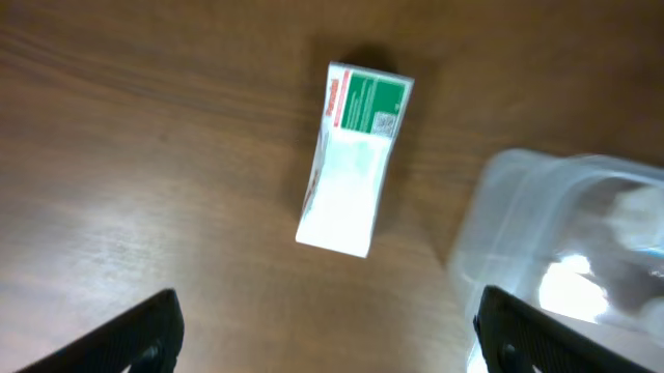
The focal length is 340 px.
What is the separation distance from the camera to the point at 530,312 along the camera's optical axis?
0.247ft

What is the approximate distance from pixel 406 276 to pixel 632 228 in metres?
0.168

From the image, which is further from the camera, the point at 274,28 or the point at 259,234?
the point at 259,234

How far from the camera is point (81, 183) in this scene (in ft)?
0.914

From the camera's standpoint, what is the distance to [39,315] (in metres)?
0.320

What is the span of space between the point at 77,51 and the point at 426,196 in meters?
0.284

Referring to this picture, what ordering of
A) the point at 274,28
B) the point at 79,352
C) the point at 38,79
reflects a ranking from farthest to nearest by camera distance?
the point at 38,79 > the point at 274,28 > the point at 79,352

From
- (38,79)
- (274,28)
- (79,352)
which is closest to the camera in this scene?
(79,352)

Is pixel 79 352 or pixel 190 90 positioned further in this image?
pixel 190 90

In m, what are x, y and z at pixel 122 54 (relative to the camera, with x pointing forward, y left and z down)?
(0.247, 0.156, -0.099)

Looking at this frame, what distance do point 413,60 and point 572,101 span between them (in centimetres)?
11.1

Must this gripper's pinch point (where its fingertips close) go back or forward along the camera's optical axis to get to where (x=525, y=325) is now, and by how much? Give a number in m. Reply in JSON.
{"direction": "back", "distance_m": 0.022}

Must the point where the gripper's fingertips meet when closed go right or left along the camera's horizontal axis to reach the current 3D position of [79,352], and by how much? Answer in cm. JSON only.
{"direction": "left", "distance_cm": 4.5}

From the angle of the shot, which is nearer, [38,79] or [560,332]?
[560,332]

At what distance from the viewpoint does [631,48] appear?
8.48 inches

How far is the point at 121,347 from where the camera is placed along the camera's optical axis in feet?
0.224

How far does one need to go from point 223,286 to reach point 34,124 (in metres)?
0.201

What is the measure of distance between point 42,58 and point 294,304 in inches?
10.86

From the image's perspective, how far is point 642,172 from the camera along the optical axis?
0.234 metres

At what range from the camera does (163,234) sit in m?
0.284

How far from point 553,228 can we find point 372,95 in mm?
171

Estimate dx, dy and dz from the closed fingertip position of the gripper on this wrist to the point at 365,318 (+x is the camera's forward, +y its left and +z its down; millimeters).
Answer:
(192, -28, 79)

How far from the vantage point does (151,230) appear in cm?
28.4

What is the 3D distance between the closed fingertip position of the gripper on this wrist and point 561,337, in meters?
0.055

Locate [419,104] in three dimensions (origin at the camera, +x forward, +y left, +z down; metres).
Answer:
(0.237, -0.060, -0.059)

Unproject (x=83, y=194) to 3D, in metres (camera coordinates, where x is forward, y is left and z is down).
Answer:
(0.281, 0.211, 0.006)

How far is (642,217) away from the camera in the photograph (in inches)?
9.51
